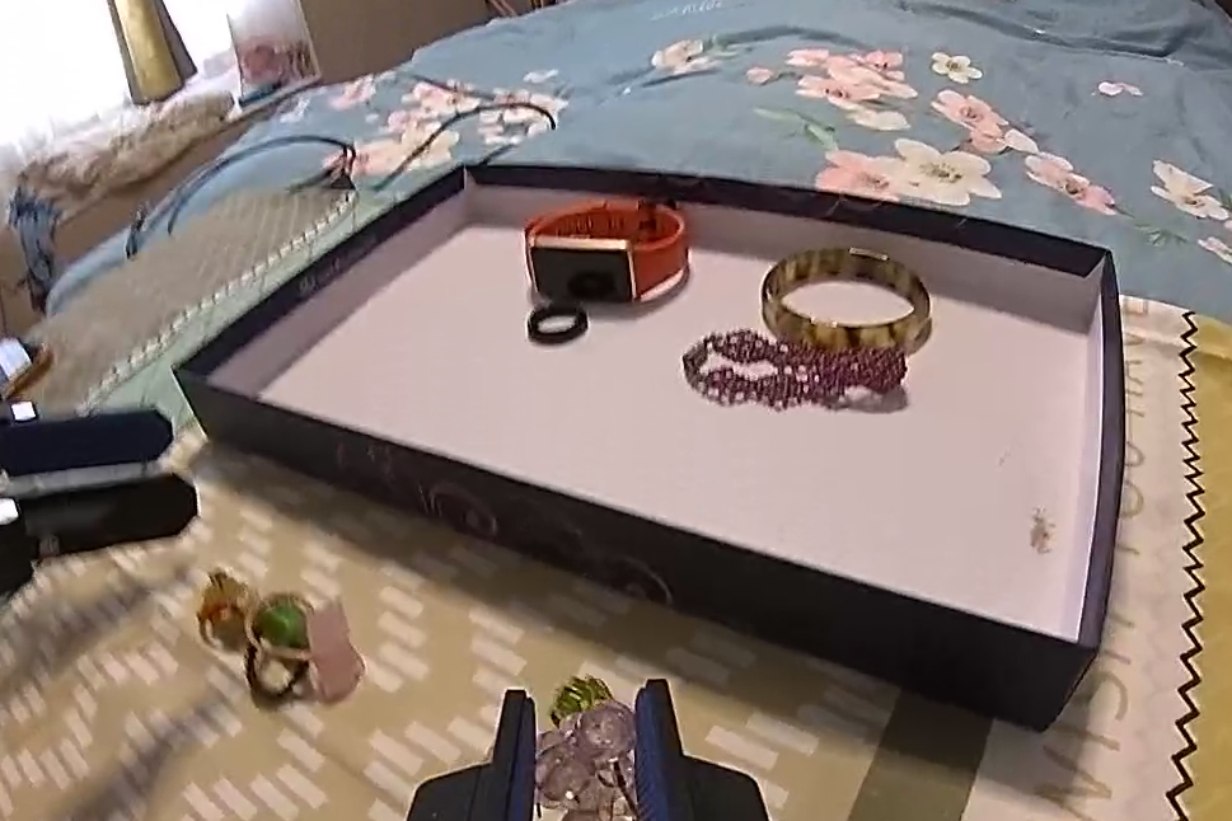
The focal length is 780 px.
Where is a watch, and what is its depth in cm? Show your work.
Location: (613, 247)
Edges: (528, 251), (687, 251)
Apparent span = 687 - 528 = 159 px
Real span: about 6.1 cm
Depth = focal length * real span / apparent span = 780 * 6.1 / 159 = 29.9 cm
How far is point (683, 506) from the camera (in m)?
0.212
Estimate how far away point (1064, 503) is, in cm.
18.8
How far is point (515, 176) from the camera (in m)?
0.348
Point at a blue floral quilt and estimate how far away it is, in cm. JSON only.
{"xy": [1058, 85], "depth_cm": 70.5}
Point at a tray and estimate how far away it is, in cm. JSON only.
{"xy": [931, 544], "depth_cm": 18.8}
